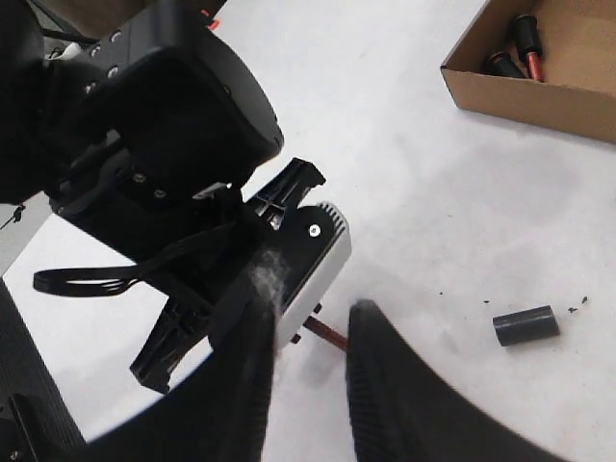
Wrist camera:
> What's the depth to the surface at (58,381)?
49.7 centimeters
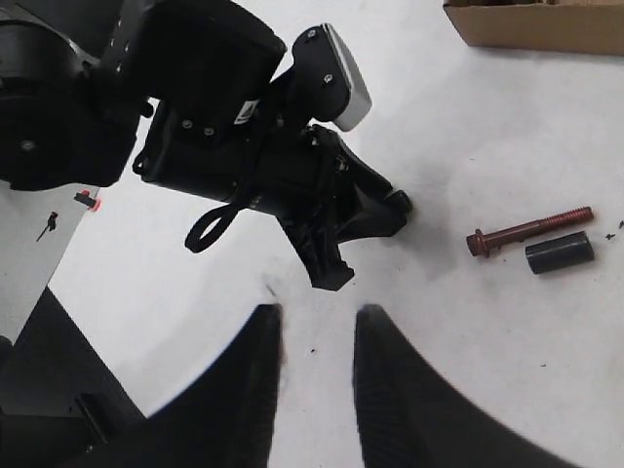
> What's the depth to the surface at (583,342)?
26.6 centimeters
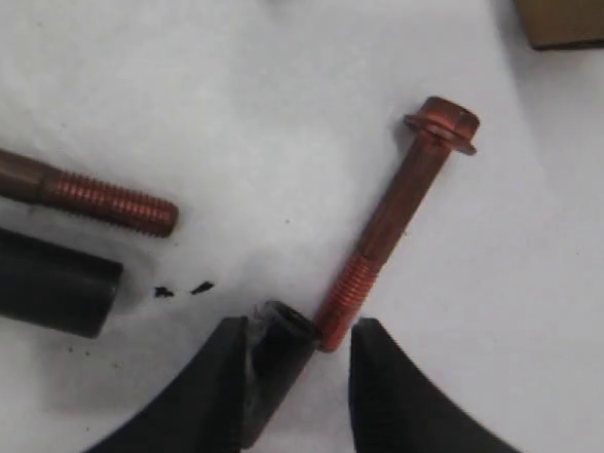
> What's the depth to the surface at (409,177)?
12.9 centimeters
